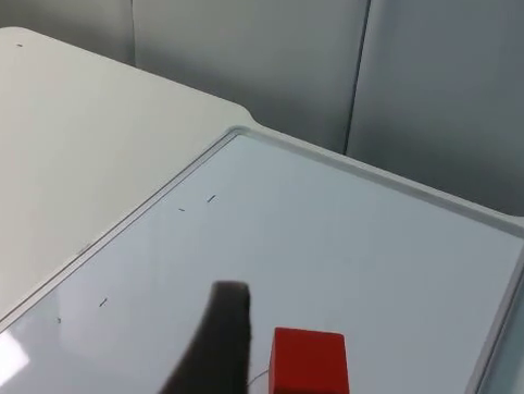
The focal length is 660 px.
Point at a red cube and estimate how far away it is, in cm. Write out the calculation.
Position in the image: (308, 358)
Edge pixels: (271, 360), (345, 360)
Size in the image = 345 - 271 = 74 px
True size ≈ 5.0 cm
Depth = focal length * true size / size in the image = 660 * 5.0 / 74 = 44.6 cm
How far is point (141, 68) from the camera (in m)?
1.092
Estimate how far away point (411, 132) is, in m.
0.852
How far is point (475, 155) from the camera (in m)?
0.815
